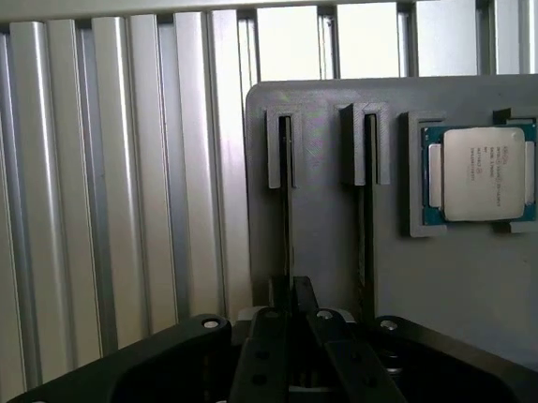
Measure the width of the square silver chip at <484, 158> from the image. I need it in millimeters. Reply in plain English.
To fit around the square silver chip at <484, 158>, the fingers should spread 37 mm.
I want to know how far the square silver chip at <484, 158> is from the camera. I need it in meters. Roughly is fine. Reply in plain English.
Along the camera's viewing axis, the square silver chip at <484, 158> is 0.16 m out.
